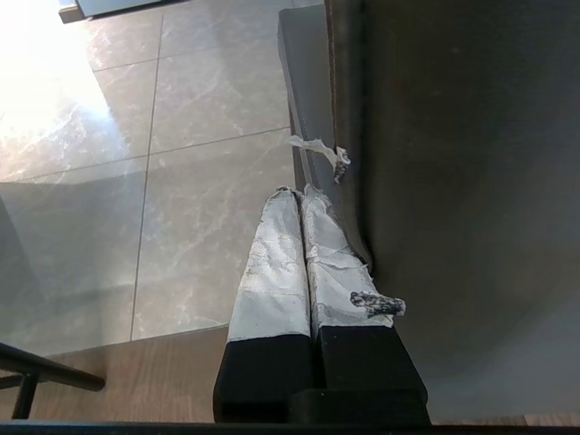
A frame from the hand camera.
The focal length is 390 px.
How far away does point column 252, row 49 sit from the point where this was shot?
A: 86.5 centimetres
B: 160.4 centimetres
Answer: B
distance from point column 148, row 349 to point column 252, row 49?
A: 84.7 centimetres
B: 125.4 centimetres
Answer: B
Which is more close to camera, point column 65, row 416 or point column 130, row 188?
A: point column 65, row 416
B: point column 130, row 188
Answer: A
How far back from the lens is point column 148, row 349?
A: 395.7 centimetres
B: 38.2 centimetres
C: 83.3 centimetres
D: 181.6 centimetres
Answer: C
